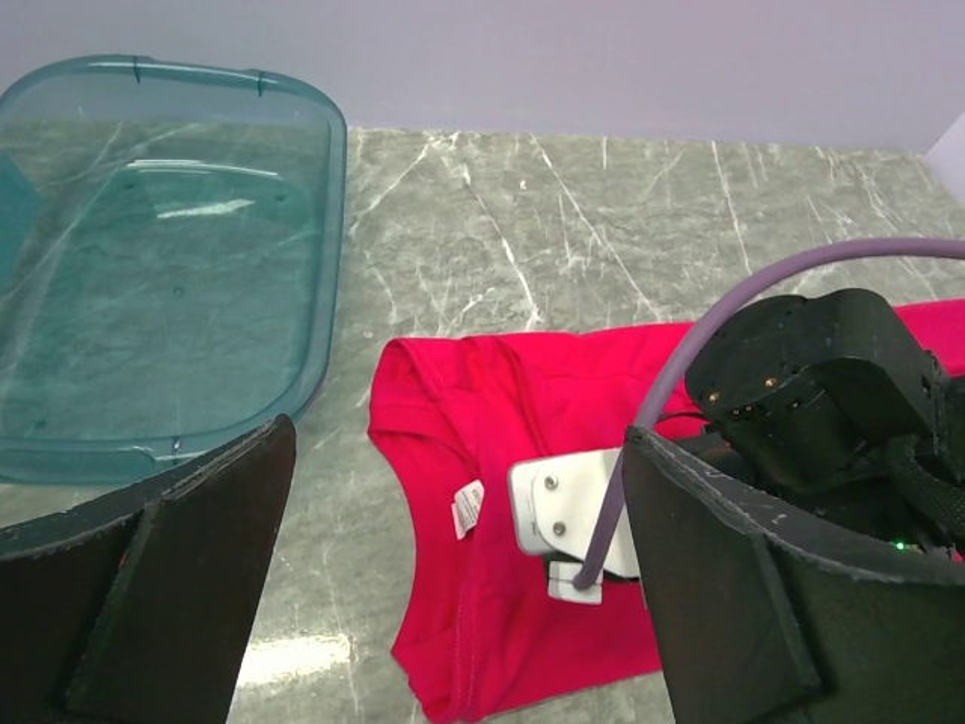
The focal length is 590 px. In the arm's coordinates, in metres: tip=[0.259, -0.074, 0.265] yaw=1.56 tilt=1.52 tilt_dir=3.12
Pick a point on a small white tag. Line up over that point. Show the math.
Small white tag: pixel (469, 509)
Going straight down, the gripper lands at: (389, 642)
Gap right in the picture ≈ 0.041 m
Gap up in the picture ≈ 0.074 m
Picture right, in the arm's axes = (cos(yaw), sin(yaw)) = (cos(1.56), sin(1.56)) = (0.011, 1.000)
Picture up, in the arm's axes = (-sin(yaw), cos(yaw)) = (-1.000, 0.011)
Move = gap right · picture right + gap up · picture up = 0.041 · (0.011, 1.000) + 0.074 · (-1.000, 0.011) = (-0.074, 0.042) m
Target = tip + move = (0.259, -0.074) + (-0.074, 0.042) = (0.185, -0.032) m
Length of the move = √((-0.074)² + 0.042²) = 0.085 m
Lined up before the move (within 0.02 m)? 0.085 ≥ 0.02, so no
